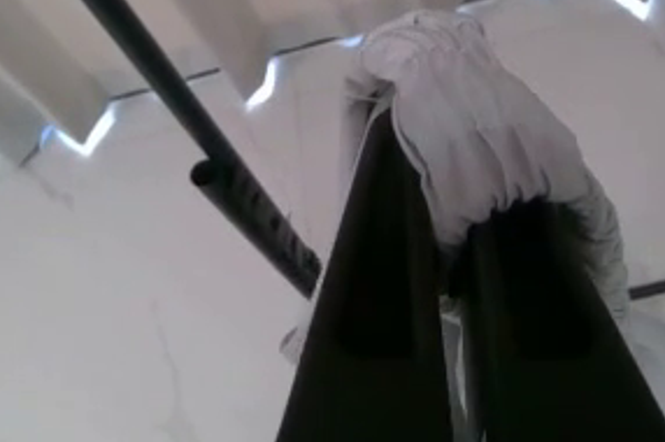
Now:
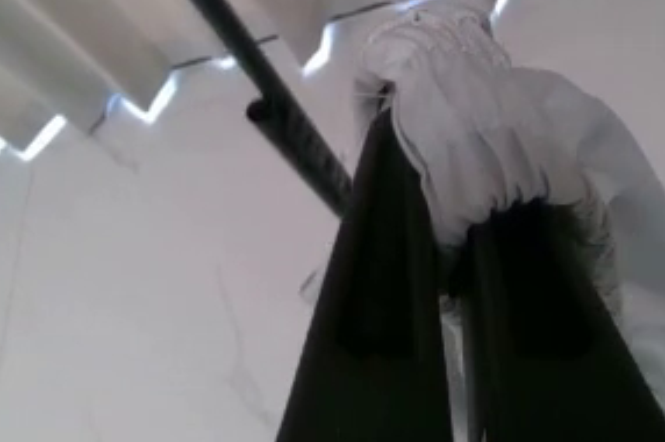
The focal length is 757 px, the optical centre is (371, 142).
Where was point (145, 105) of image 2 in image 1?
[81, 137]
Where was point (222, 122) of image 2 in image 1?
[161, 158]
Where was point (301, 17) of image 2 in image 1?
[244, 51]
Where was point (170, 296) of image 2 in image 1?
[104, 338]
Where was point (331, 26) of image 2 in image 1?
[275, 61]
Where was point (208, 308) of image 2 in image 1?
[143, 351]
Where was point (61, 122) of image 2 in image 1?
out of view
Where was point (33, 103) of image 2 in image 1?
out of view
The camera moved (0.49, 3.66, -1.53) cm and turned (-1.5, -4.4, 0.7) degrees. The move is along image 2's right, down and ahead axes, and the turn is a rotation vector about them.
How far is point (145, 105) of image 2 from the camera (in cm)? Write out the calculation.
Match in image 1: (81, 137)
Lens distortion: small
With the camera's turn undone = (81, 137) rotated by (1.5, 4.4, -0.7) degrees = (146, 121)
Parallax in y = 121 − 105 = 16 px
Pixels from centre = 121 − 142 = -21 px
Depth = (focal length × move down − pixels from centre × move ahead) ÷ parallax = (757 × 3.66 − (-21) × (-1.53)) ÷ 16 = (2770.62 − 32.13) ÷ 16 = 2738.49 ÷ 16 = 171.2 cm
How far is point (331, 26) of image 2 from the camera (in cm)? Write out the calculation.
Match in image 1: (275, 61)
Lens distortion: small
With the camera's turn undone = (275, 61) rotated by (1.5, 4.4, -0.7) degrees = (332, 42)
Parallax in y = 42 − 26 = 16 px
Pixels from centre = 42 − 142 = -100 px
Depth = (focal length × move down − pixels from centre × move ahead) ÷ parallax = (757 × 3.66 − (-100) × (-1.53)) ÷ 16 = (2770.62 − 153) ÷ 16 = 2617.62 ÷ 16 = 163.6 cm
